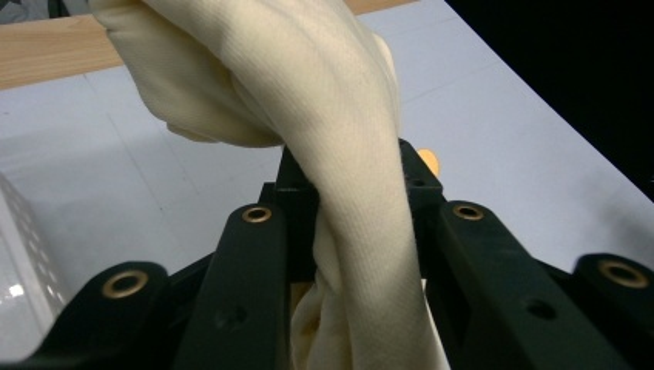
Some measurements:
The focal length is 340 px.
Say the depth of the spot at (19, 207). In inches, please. 7.3in
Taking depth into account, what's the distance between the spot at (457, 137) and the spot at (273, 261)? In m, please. 0.372m
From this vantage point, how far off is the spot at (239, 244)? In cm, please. 6.9cm
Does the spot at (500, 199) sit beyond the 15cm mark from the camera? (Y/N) Y
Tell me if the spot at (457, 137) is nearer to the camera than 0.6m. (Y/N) Y
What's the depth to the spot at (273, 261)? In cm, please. 6.4cm
